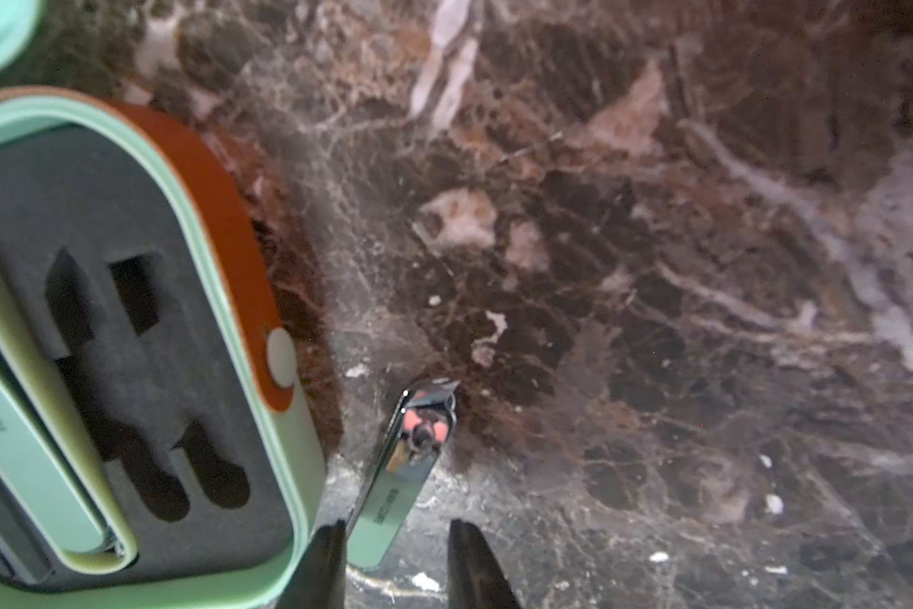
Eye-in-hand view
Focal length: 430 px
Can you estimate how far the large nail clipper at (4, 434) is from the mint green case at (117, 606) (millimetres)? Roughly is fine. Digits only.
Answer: 52
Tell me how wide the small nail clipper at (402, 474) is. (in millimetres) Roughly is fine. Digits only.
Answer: 13
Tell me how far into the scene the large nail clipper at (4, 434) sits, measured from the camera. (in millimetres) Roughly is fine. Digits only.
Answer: 93
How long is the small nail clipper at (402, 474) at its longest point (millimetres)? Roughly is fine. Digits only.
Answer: 54
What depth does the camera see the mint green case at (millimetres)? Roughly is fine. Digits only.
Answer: 111
